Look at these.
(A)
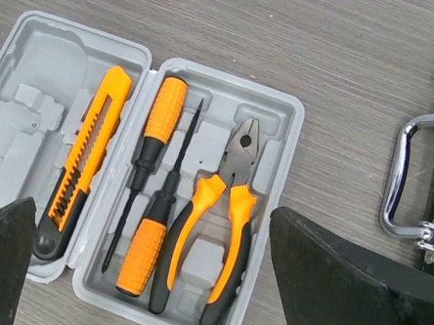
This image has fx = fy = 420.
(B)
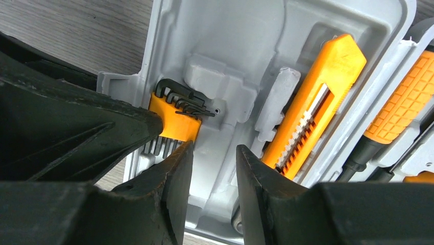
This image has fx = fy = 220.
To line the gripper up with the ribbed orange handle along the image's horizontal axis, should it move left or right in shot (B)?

right

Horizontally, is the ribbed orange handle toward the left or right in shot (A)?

left

